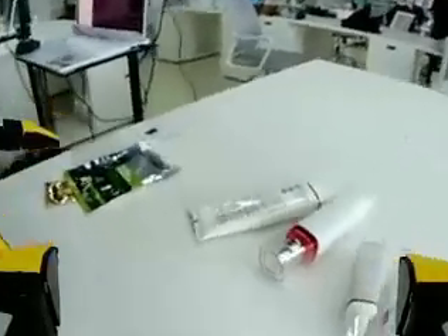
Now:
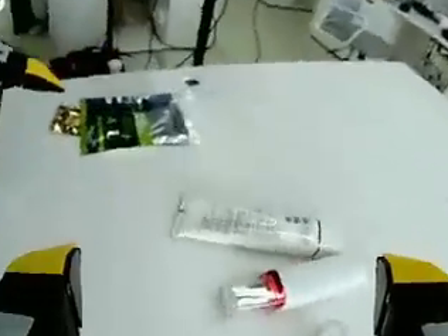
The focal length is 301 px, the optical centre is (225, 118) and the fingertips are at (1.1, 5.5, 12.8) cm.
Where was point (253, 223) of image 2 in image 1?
[259, 205]
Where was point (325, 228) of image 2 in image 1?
[316, 187]
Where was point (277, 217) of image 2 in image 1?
[275, 194]
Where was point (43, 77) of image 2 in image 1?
[42, 133]
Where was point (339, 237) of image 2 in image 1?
[330, 187]
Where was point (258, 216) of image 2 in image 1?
[260, 199]
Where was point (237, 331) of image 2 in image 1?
[291, 284]
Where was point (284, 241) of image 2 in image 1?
[290, 208]
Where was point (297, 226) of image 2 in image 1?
[293, 193]
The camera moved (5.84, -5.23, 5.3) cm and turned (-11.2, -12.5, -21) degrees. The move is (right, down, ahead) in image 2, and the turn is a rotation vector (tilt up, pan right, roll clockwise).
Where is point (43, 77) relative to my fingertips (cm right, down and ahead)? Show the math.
In image 1: (42, 133)
Lens distortion: noticeable, but triangulation still works here
With the camera's turn undone = (42, 133) rotated by (11.2, 12.5, 21) degrees = (134, 25)
Parallax in x = 134 - 43 = 91 px
Pixels from centre = 134 - 225 = -91 px
Depth = (focal length · move right - pixels from centre · move ahead) / parallax = (301 · 5.84 - (-91) · 5.3) / 91 = (1757.84 - (-482.3)) / 91 = 2240.14 / 91 = 24.6 cm
Right of the camera ≈ -17.3 cm
Down from the camera ≈ -3.9 cm
Offset = (right, down, depth) - fingertips = (-17.3, -3.9, 24.6) - (1.1, 5.5, 12.8) = (-18.4, -9.4, 11.8) cm
Between the fingers? no
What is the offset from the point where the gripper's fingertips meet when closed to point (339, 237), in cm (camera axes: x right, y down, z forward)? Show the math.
In image 1: (330, 187)
Lens distortion: too large to triangulate
Depth by eye ≈ 30.7 cm
Right of the camera ≈ 13.1 cm
Down from the camera ≈ 13.6 cm
Offset = (right, down, depth) - fingertips = (13.1, 13.6, 30.7) - (1.1, 5.5, 12.8) = (12.0, 8.1, 17.9) cm
Between the fingers? no
